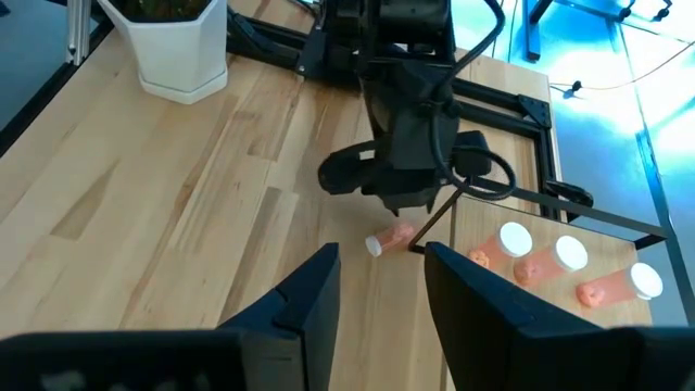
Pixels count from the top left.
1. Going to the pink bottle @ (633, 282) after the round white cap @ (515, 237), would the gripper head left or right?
Right
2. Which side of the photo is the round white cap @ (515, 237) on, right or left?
Right
